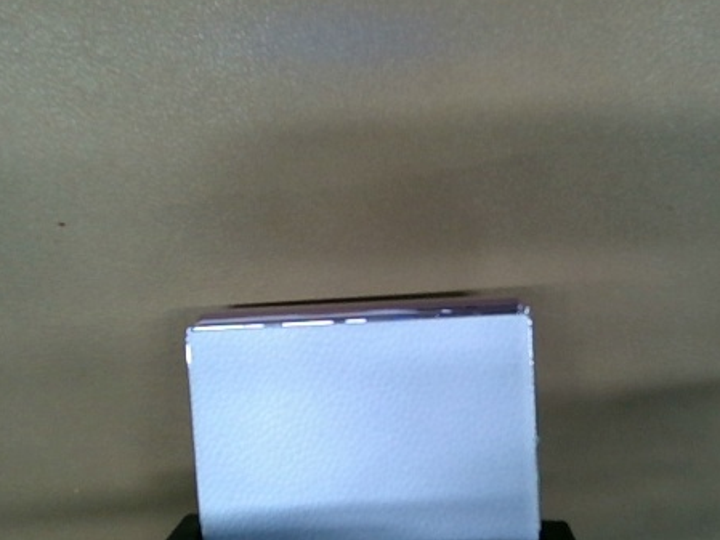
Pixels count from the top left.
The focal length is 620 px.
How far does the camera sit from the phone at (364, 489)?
~13.2 centimeters

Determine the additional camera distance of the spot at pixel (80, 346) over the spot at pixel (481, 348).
~2.6 centimeters

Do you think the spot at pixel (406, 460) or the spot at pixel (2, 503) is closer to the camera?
The spot at pixel (406, 460)

